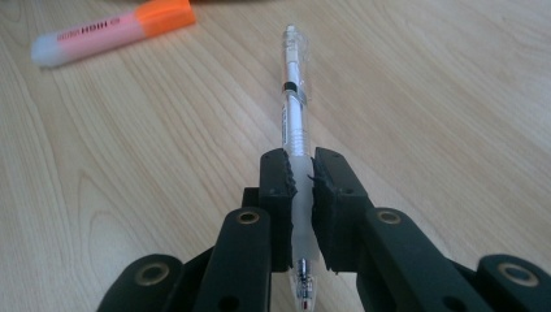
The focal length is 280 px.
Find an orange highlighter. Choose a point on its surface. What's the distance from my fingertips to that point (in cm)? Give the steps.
Where the fingertips would meet: pixel (297, 177), depth ≈ 11.2 cm
Orange highlighter: pixel (109, 31), depth ≈ 20.4 cm
Ahead = object depth - fingertip depth = 20.4 - 11.2 = 9.2 cm
Right of the fingertips ≈ -12.9 cm
Down from the fingertips ≈ -9.9 cm
Total distance = √(ahead² + right² + down²) = √(9.2² + (-12.9)² + (-9.9)²) = 18.7 cm
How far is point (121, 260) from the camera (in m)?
0.14
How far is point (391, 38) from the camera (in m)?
0.19
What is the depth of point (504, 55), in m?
0.18
